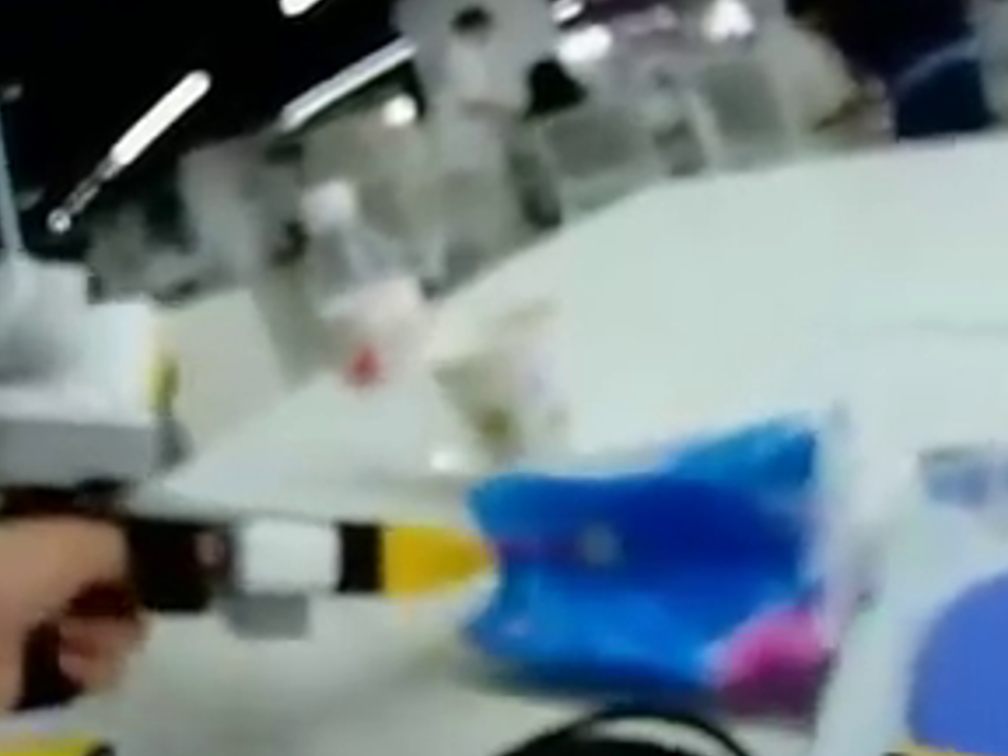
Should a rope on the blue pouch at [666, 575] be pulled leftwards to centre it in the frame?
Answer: Yes.
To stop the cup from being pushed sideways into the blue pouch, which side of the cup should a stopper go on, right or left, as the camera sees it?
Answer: Right.
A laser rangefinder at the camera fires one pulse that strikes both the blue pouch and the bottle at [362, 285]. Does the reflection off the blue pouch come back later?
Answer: No.
